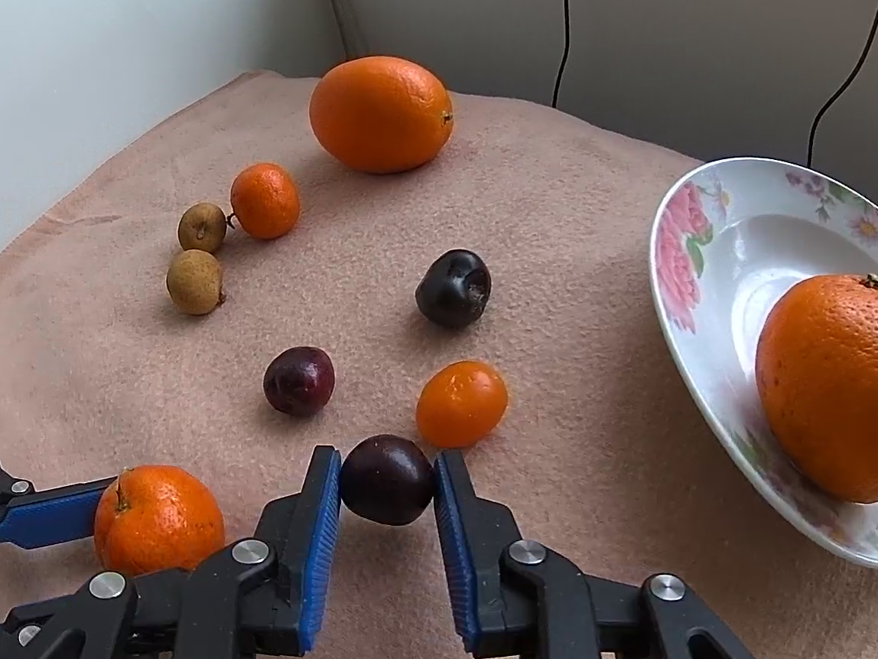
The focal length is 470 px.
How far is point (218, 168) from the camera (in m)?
0.282
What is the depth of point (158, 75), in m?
0.326
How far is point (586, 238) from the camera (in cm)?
18.3
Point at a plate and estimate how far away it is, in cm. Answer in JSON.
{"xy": [707, 228], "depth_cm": 14.7}
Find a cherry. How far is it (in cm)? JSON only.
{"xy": [387, 479], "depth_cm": 11.3}
